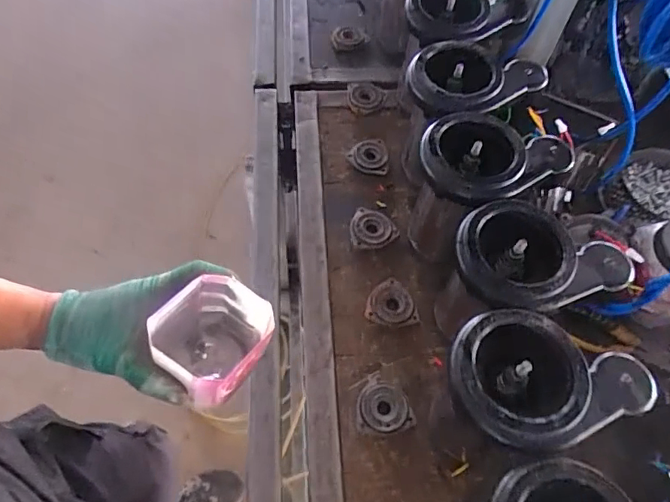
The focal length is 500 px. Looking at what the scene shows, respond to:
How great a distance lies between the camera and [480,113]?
23.18 inches

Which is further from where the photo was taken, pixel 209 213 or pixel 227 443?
pixel 209 213

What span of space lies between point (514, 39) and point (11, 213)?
1.74m

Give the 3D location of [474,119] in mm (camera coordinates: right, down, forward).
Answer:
(160, -151, 578)

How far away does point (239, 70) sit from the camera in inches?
46.80

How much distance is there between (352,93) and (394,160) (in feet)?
0.54

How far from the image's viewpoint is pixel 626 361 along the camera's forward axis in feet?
1.44

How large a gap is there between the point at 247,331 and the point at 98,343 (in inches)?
5.13

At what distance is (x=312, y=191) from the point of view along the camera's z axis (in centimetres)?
73.8

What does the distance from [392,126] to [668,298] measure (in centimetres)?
43.0

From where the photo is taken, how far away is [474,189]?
54.5cm

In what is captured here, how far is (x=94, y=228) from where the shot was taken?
174.4 centimetres

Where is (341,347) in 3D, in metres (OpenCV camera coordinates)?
(0.009, 0.123, 0.641)

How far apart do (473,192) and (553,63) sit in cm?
43.1

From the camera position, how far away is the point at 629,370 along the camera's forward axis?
432 millimetres

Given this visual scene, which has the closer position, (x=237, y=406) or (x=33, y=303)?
(x=33, y=303)

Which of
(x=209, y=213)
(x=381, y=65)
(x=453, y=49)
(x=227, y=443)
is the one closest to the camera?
(x=453, y=49)

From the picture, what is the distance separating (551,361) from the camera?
451mm

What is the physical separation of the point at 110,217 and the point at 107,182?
4.70 inches

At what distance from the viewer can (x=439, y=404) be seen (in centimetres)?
57.8

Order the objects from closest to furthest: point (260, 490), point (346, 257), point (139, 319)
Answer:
point (139, 319), point (260, 490), point (346, 257)

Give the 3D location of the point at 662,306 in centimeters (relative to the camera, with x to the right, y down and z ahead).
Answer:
(39.4, 6.6, 60.4)

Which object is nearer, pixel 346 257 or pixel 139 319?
pixel 139 319
